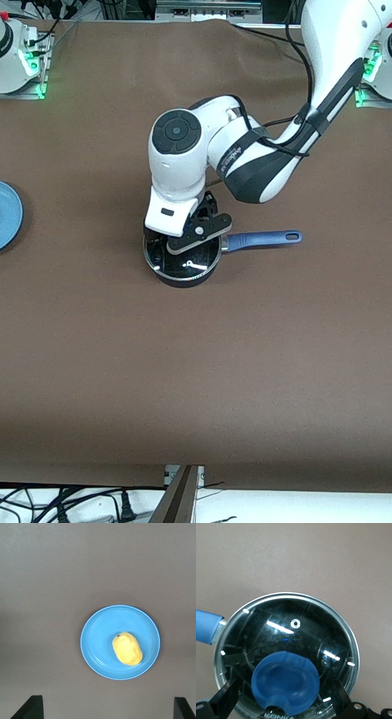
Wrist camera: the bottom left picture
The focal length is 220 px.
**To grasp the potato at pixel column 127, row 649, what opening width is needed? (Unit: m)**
0.058 meters

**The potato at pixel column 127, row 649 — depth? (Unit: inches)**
20.8 inches

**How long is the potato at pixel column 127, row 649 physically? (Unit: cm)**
8.6 centimeters

